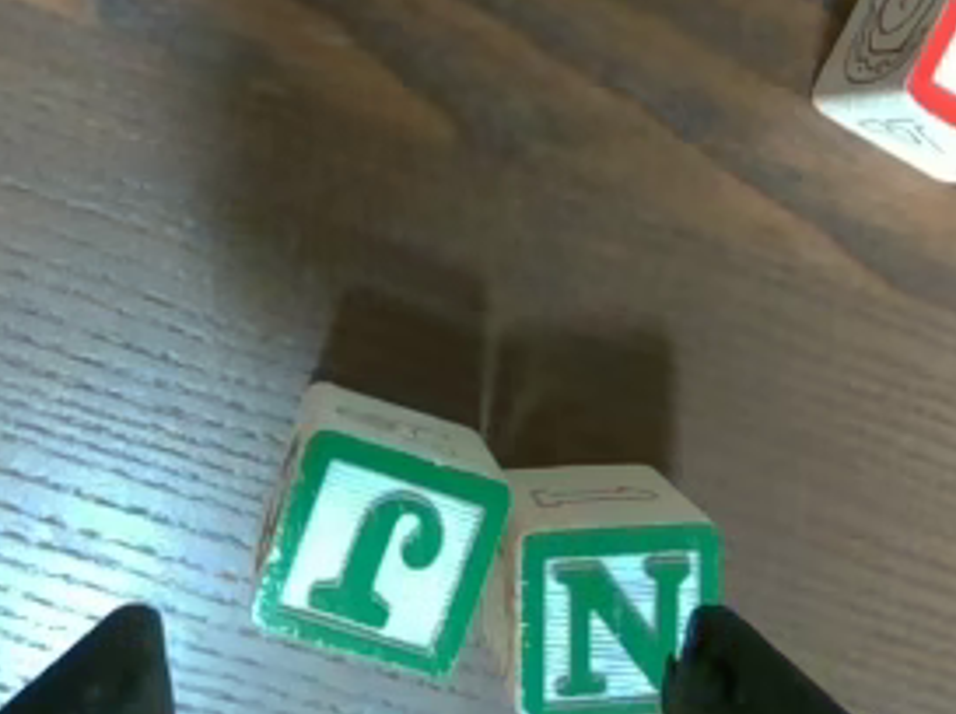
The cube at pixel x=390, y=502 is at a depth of 157mm.
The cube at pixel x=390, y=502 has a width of 31mm.
